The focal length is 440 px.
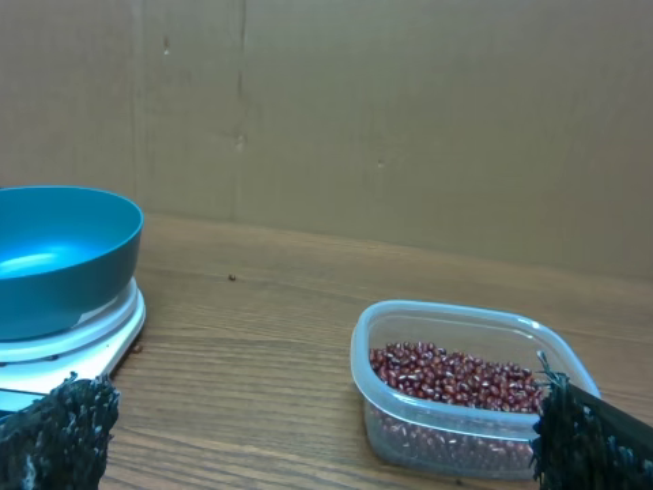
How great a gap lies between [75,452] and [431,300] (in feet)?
1.479

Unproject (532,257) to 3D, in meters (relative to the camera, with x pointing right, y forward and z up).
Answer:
(0.294, 0.626, -0.018)

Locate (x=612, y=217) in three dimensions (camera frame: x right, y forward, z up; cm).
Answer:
(38.9, 59.2, 3.8)

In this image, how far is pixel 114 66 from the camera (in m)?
0.570

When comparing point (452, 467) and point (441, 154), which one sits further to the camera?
point (441, 154)

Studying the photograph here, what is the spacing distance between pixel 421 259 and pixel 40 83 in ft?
1.840

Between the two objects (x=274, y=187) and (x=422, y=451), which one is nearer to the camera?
(x=422, y=451)

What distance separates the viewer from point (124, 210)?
0.395 metres

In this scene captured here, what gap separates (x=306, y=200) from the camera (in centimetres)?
62.1

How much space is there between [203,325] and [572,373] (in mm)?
306

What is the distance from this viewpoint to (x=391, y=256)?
0.595 metres

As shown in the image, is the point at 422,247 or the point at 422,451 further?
the point at 422,247

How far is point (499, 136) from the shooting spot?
1.849ft

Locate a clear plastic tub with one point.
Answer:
(471, 389)

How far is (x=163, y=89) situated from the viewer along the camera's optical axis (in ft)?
1.892

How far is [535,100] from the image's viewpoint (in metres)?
0.543

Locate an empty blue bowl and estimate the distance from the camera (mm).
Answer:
(18, 256), 396 mm

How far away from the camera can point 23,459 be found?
0.225 ft

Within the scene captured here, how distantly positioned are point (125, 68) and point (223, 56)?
5.20 inches
